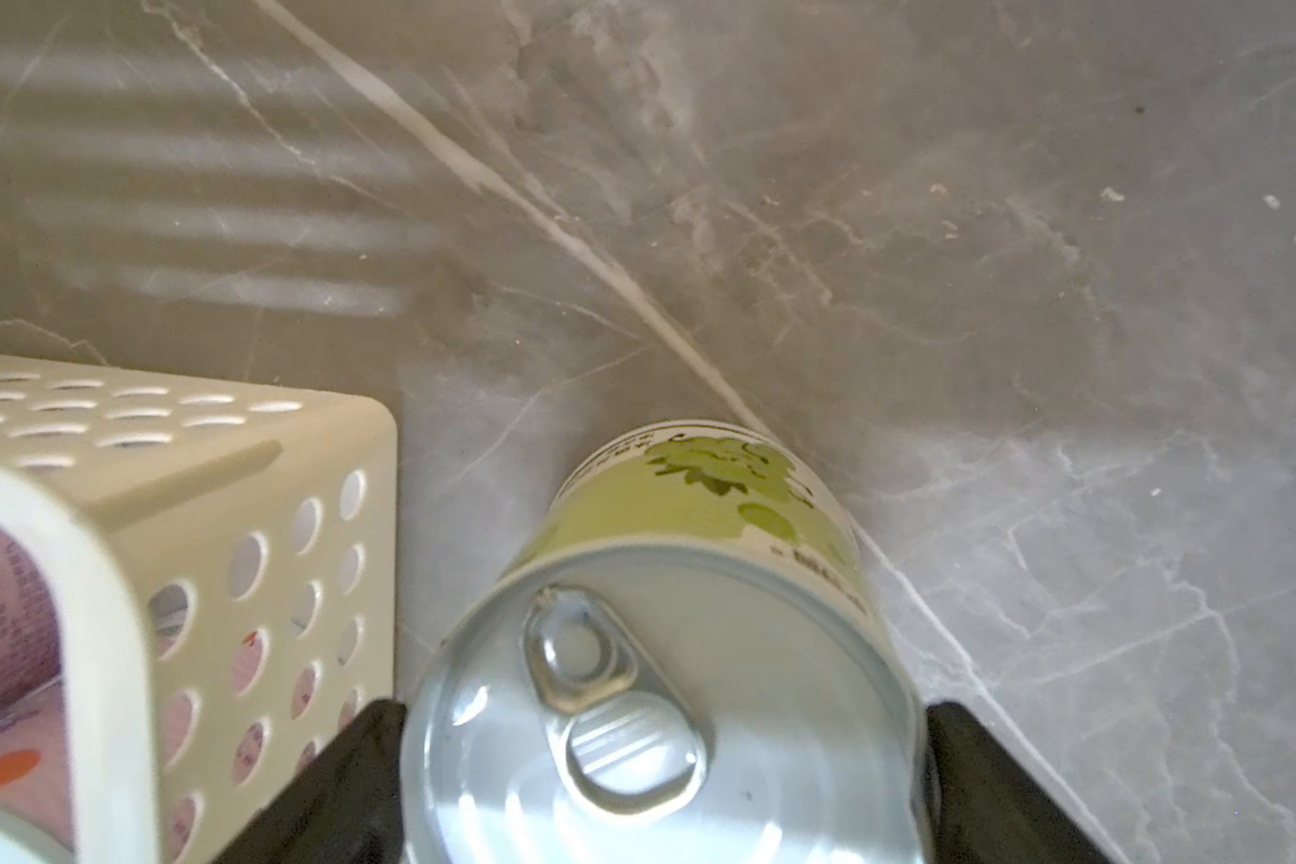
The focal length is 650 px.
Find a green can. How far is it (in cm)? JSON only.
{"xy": [663, 732], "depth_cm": 8.4}
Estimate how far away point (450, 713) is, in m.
0.087
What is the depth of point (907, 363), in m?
0.135
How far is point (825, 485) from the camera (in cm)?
14.0
